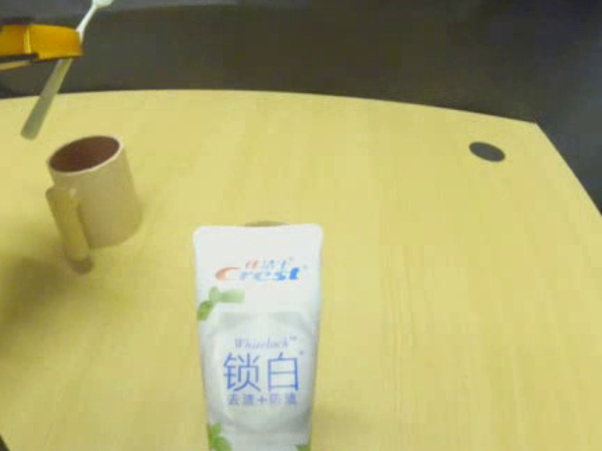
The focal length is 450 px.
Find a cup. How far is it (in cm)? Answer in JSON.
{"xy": [95, 184], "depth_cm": 38.5}
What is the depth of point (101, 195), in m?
0.396
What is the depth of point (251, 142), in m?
0.564
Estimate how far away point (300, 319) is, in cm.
11.4
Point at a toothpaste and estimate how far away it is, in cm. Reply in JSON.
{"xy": [257, 369], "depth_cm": 11.5}
